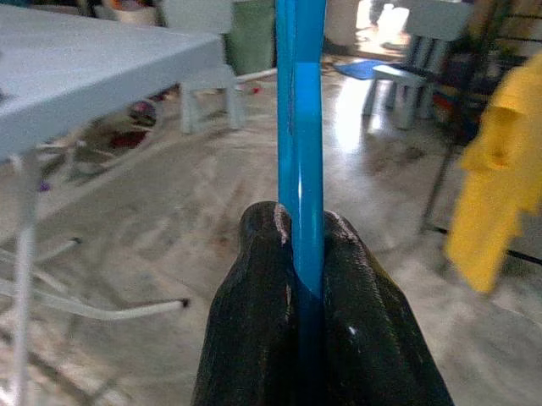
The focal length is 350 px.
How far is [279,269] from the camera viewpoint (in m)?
0.067

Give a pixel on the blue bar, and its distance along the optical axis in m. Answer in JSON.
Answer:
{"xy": [301, 127], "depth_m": 0.075}

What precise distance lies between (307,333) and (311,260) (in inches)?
0.55

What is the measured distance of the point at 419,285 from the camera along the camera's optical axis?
3.404 feet

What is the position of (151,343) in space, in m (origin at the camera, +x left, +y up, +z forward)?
(0.312, -0.357, 0.867)

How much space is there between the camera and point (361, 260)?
0.068m

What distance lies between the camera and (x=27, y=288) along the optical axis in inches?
23.20

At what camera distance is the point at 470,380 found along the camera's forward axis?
0.829 m

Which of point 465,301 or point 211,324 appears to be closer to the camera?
point 211,324

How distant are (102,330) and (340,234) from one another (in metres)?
0.993

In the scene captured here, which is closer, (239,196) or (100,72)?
(100,72)

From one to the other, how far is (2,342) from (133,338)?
0.320 metres

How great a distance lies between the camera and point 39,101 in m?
0.345

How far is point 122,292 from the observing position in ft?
3.190

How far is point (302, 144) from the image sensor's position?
0.074 m

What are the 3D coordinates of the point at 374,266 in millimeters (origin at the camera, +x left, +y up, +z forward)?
(-20, -13, 68)

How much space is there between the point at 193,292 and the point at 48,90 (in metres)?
0.716

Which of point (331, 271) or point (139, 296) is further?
point (139, 296)
